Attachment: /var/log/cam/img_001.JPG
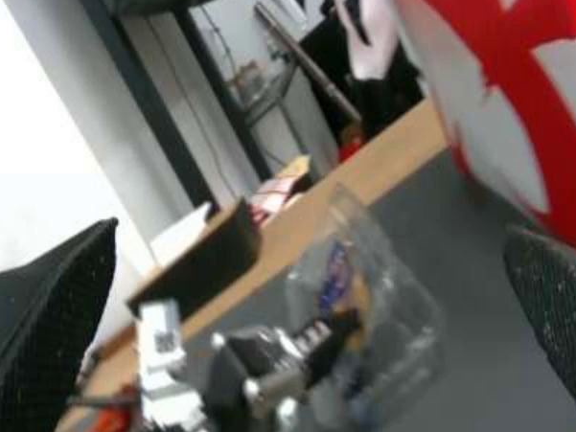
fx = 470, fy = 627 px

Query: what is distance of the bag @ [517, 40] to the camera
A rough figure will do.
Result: 254 mm
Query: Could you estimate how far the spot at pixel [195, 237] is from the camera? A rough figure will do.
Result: 784 mm
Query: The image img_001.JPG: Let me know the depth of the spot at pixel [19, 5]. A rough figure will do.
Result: 870 mm
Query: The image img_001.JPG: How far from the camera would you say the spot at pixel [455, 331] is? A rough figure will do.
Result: 355 mm
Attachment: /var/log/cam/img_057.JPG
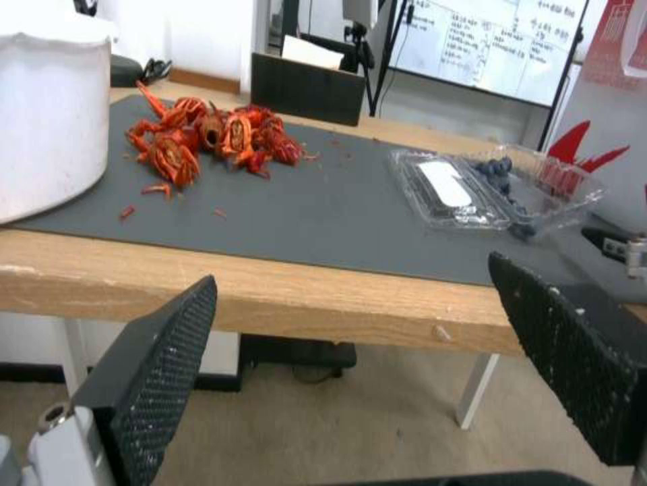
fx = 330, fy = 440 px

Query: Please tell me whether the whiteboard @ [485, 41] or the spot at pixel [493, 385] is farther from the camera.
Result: the whiteboard @ [485, 41]
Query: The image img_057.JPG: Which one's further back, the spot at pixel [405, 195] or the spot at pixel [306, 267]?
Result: the spot at pixel [405, 195]
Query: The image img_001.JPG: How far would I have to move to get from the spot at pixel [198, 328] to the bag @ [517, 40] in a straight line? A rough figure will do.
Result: 572 mm
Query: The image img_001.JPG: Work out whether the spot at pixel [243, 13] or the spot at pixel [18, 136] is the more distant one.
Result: the spot at pixel [243, 13]
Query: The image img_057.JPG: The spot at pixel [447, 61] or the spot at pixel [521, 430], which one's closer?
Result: the spot at pixel [521, 430]
